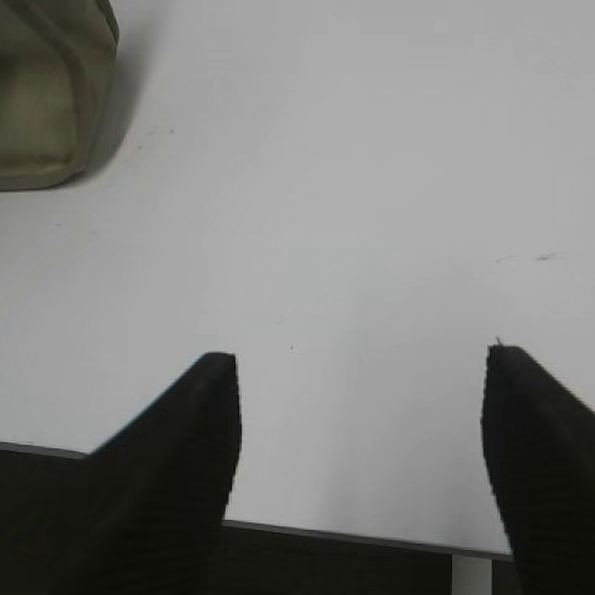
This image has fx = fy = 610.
The straight-line distance between the gripper tips and the bag seen at <36, 82> is 13.8 inches.
